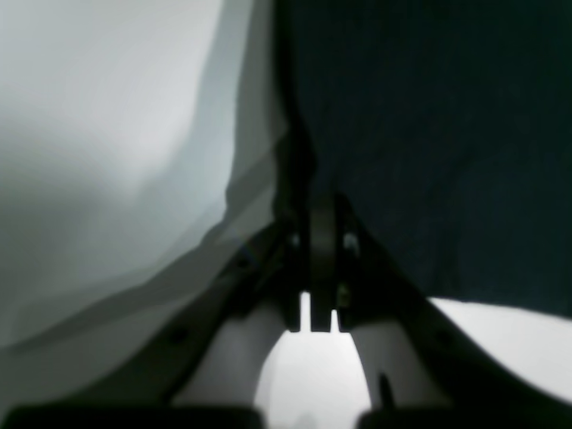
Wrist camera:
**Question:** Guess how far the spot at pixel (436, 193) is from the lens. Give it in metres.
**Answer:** 0.143m

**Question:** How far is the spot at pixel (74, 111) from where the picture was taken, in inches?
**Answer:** 4.4in

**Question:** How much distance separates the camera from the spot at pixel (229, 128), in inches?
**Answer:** 5.0in

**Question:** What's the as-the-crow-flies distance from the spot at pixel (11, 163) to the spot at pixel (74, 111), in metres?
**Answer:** 0.024m

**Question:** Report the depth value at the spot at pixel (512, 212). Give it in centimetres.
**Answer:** 15.2cm

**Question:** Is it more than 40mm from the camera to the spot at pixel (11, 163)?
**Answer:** Yes

